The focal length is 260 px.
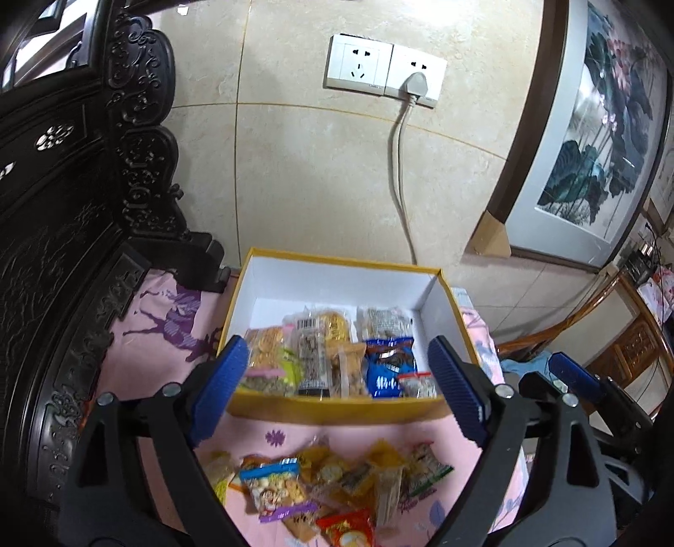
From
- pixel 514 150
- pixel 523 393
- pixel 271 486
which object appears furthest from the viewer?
pixel 514 150

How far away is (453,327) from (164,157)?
19.59 inches

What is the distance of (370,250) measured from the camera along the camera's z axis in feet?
1.68

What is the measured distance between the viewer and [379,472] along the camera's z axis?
220mm

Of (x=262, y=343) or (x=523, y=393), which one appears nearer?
(x=523, y=393)

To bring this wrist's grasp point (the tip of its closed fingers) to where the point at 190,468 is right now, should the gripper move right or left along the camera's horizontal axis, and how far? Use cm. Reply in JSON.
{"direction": "left", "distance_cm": 3.7}

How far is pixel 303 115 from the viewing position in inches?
13.27

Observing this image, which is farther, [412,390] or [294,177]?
[294,177]

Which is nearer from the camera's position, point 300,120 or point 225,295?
point 300,120

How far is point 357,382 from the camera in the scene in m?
0.34

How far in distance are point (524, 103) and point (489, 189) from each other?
0.19 m

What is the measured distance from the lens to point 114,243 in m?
0.33

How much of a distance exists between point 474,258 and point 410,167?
28.0 centimetres

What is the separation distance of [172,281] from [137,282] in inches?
3.55

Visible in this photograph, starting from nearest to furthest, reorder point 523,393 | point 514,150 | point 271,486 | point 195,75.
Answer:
1. point 523,393
2. point 271,486
3. point 195,75
4. point 514,150

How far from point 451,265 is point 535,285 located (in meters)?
0.36

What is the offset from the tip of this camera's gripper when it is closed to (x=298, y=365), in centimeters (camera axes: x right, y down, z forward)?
(-5.3, 10.3, 21.6)

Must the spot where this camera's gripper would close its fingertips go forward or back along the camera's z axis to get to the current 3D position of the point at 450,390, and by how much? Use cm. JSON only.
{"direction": "back", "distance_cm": 4.2}

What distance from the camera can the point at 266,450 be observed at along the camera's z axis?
27.0cm

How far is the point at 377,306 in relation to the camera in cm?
47.6

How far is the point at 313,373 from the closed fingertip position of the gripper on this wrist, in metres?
0.24

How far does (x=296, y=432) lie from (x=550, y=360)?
3.186 ft

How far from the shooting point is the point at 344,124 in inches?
13.77

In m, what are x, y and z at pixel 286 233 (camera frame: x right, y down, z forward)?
(-0.094, -0.065, 0.479)

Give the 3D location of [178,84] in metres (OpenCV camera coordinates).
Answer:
(-0.248, -0.289, 0.273)

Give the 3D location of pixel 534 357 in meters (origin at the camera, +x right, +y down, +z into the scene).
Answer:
(0.753, 0.340, 0.731)

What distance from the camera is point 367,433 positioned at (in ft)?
1.02
